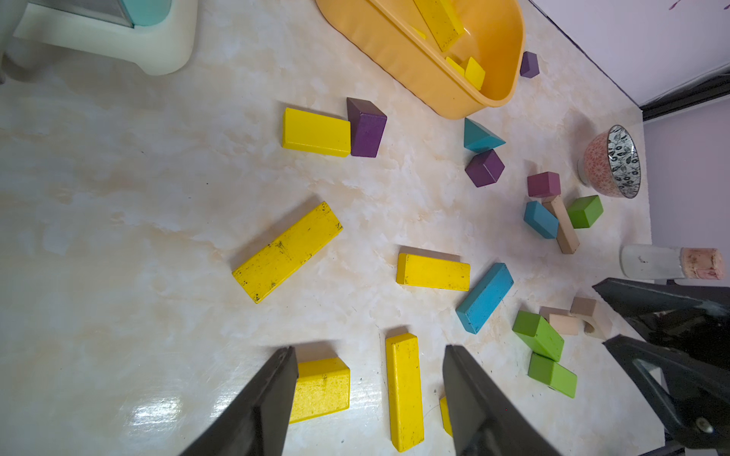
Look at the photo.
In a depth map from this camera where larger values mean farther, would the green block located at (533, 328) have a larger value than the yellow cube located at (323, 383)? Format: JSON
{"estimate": "yes"}
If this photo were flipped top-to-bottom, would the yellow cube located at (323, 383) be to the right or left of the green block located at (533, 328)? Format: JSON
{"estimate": "left"}
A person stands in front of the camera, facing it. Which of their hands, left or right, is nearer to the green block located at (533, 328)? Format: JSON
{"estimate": "left"}
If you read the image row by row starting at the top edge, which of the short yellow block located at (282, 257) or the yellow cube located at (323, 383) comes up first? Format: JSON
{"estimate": "the short yellow block"}
